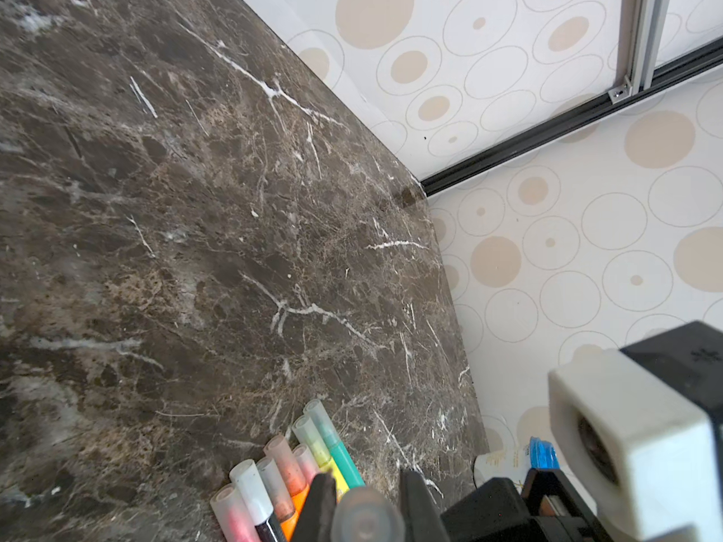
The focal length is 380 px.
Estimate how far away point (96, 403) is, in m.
0.175
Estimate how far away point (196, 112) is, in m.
0.288
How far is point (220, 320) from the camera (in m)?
0.251
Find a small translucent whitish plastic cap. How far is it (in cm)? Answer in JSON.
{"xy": [243, 475], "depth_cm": 21.8}
